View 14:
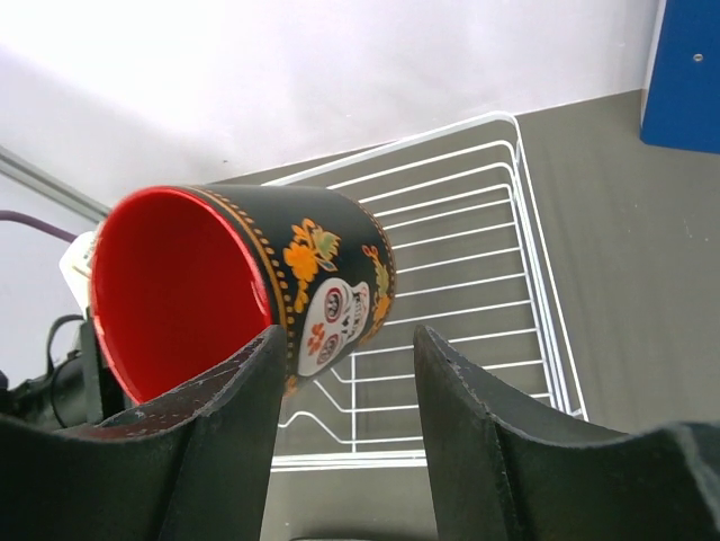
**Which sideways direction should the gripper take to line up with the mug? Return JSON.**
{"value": "left"}

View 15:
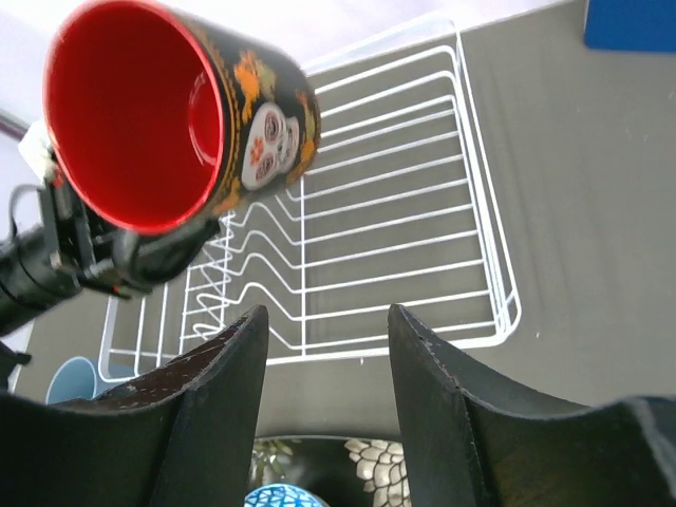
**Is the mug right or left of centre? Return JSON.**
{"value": "left"}

